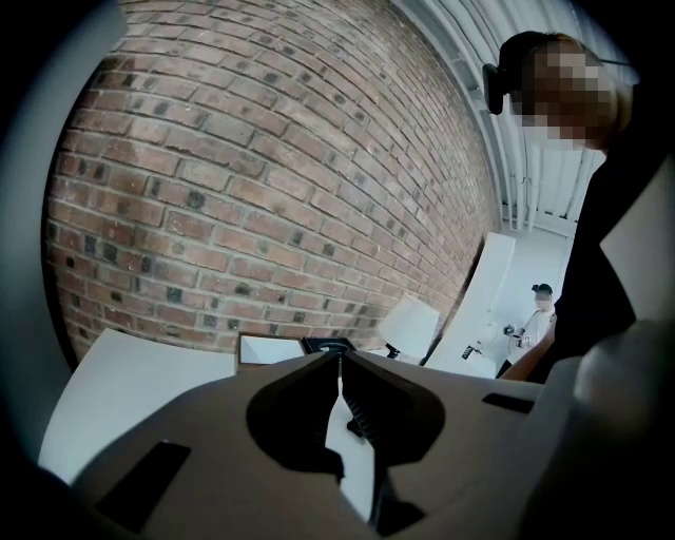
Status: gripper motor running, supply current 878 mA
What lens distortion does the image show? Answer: Strong fisheye distortion with dark corners
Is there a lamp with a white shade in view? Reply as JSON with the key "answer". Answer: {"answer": "yes"}
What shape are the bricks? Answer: Rectangular
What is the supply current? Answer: 878 mA
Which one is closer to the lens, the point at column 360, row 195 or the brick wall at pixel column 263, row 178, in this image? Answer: The brick wall at pixel column 263, row 178
